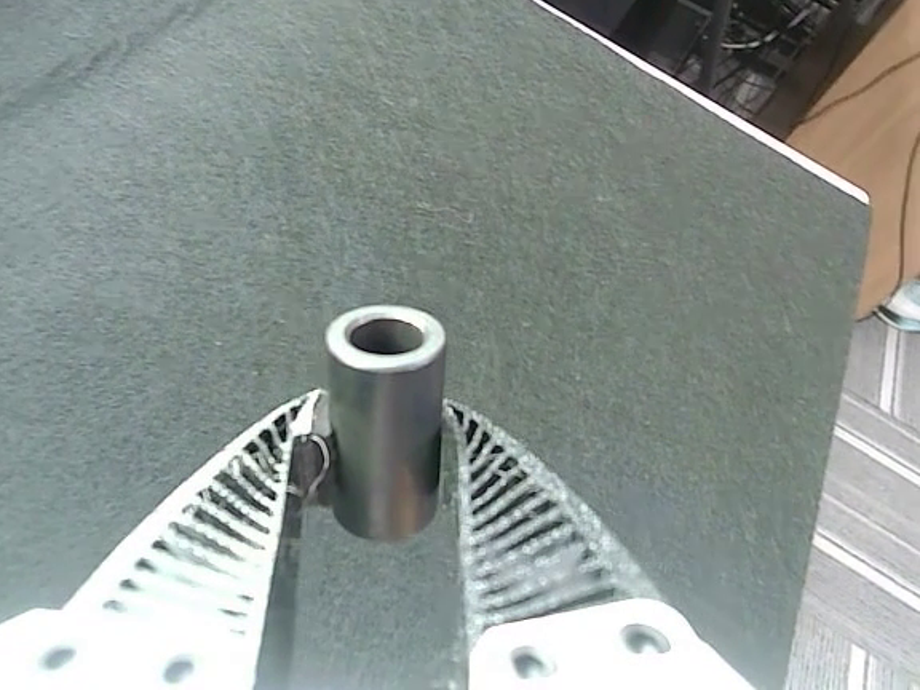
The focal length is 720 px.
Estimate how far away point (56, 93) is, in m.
0.26
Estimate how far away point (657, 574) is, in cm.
22.1
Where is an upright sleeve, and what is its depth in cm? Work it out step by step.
Pixel: (385, 403)
Edges: (331, 423), (441, 423)
Apparent size = 441 - 331 = 110 px
True size ≈ 1.7 cm
Distance = focal length × true size / apparent size = 720 × 1.7 / 110 = 11.1 cm
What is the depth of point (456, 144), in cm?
31.1
